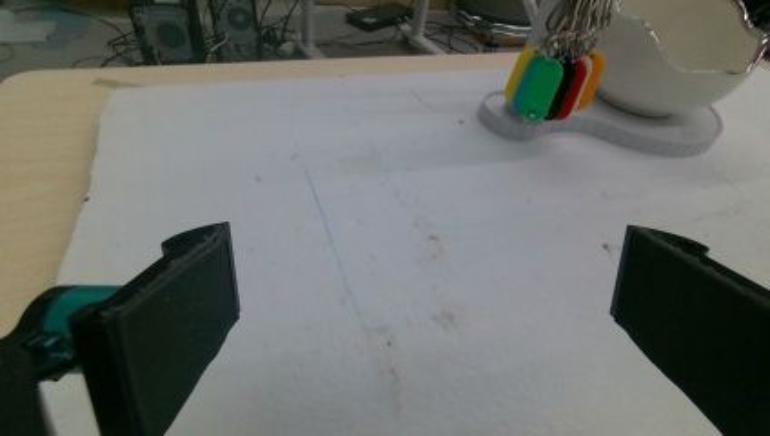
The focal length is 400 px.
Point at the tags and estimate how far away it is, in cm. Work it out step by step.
Position in the image: (547, 84)
Edges: (507, 82), (594, 89)
Apparent size = sqrt((594 - 507)^2 + (89 - 82)^2) = 87 px
Real size: about 6.6 cm
Distance from the camera = focal length * real size / apparent size = 400 * 6.6 / 87 = 30.3 cm
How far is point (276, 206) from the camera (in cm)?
24.7
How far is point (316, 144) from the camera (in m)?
0.30
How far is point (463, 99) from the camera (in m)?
0.37
